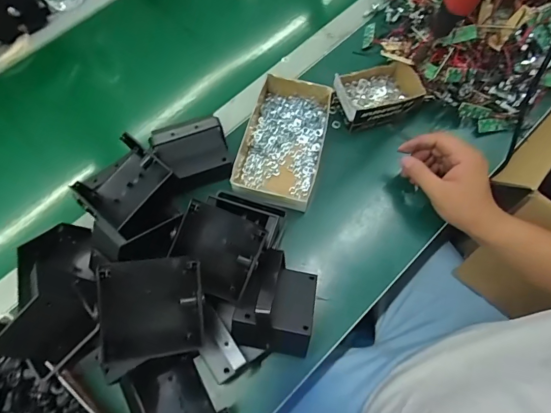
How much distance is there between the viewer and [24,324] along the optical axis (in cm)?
35.7

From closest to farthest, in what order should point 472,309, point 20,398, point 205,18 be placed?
point 20,398, point 472,309, point 205,18

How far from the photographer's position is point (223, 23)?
1.083 metres

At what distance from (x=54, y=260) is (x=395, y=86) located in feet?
1.663

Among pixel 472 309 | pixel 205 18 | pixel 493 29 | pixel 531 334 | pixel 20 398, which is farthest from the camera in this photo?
pixel 205 18

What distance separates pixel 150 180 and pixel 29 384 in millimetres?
247

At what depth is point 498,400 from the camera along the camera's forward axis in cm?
23.6

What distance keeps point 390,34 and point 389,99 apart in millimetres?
123

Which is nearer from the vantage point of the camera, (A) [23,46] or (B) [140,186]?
(B) [140,186]

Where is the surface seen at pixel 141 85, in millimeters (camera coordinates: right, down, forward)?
(-425, -385, 1253)

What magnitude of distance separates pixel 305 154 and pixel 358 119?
83 mm

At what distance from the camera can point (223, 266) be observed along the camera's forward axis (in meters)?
0.439

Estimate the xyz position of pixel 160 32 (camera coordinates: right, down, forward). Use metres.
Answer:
(-0.305, -0.460, 1.049)

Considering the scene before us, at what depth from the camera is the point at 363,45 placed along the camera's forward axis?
24.08 inches

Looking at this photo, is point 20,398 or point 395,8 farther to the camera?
point 395,8

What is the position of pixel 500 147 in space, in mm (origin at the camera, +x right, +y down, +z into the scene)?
(318, -84, 559)

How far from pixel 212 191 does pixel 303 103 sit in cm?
19.0

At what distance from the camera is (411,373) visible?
0.437 m

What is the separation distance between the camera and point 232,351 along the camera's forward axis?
0.391 metres

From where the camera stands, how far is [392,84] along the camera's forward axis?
1.873 ft

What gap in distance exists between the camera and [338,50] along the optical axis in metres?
0.603

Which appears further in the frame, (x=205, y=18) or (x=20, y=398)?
(x=205, y=18)
